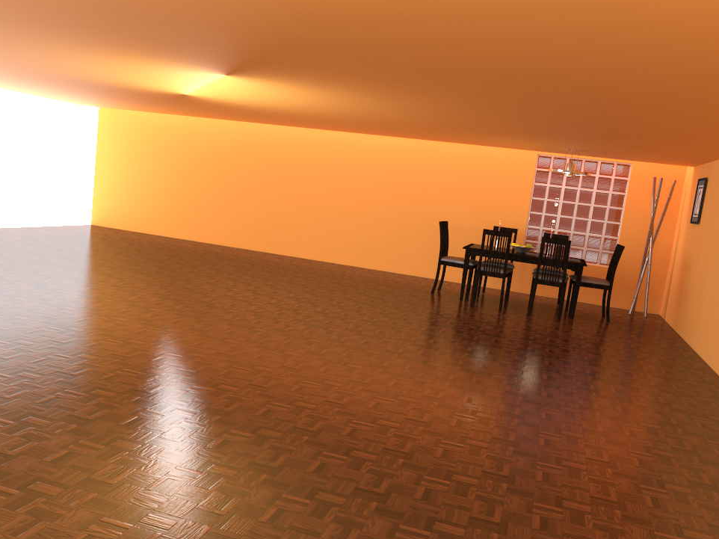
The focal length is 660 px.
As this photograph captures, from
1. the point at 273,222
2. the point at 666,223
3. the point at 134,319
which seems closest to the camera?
the point at 134,319

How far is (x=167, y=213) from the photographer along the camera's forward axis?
9.60m

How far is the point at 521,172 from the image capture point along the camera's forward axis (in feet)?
26.8

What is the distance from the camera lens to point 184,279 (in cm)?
628

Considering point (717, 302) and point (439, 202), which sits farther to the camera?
point (439, 202)

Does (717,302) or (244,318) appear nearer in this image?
(244,318)

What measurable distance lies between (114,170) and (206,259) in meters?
3.01

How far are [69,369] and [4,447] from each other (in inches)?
37.7

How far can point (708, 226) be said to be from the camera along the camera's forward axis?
610 cm

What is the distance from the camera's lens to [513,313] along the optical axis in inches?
263

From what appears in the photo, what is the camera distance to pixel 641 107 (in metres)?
3.75

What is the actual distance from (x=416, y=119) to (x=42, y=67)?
312 centimetres

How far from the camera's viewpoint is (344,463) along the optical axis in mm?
2619

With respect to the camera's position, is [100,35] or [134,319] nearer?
[100,35]

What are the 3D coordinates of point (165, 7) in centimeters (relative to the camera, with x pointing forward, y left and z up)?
(271, 79, 107)

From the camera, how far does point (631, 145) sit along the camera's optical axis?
5809 mm

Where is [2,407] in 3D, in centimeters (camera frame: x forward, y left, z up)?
(276, 149, -57)

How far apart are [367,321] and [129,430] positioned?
293 cm

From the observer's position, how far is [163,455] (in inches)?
98.1

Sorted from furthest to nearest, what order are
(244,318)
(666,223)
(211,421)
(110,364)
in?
(666,223) > (244,318) > (110,364) > (211,421)

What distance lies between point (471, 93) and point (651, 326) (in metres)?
4.13

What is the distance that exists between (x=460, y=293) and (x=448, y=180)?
1917mm

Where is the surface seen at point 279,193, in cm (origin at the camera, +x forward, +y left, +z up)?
(908, 110, 104)
